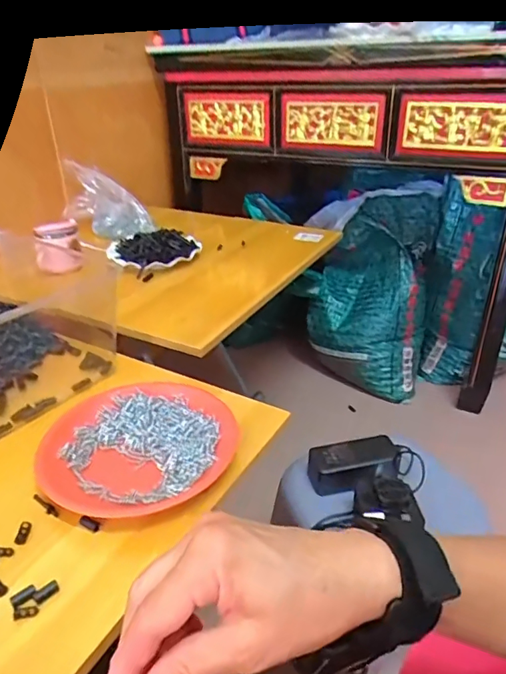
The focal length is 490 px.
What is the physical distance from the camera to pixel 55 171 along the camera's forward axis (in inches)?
42.24

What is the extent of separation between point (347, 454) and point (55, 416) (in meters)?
0.41

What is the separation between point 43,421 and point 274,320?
1115mm

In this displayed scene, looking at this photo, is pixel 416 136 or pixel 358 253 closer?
pixel 416 136

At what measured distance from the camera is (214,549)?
0.754ft

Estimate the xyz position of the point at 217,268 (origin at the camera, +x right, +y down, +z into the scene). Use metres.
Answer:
(-0.100, -0.195, 1.389)

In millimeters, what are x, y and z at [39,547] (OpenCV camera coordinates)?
(-183, 180, 417)

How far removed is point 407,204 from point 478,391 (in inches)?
21.63

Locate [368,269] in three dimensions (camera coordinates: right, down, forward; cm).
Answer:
(34.7, -20.3, 146.2)

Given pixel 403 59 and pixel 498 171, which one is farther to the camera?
pixel 498 171

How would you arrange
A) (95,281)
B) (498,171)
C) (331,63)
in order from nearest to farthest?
(95,281) < (331,63) < (498,171)

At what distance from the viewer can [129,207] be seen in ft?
3.65

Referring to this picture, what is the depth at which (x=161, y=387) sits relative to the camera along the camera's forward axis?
57.5cm

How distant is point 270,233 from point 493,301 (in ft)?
1.99

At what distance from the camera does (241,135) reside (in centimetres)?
126.6

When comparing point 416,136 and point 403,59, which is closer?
point 403,59

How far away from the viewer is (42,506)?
1.485ft

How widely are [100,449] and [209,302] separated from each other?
1.03m

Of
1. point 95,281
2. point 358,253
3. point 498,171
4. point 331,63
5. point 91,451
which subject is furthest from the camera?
point 358,253

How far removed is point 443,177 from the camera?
1267 mm

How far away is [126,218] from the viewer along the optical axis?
111.9 cm

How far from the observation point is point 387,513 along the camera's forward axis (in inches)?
24.94

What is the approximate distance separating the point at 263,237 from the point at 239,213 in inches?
9.70
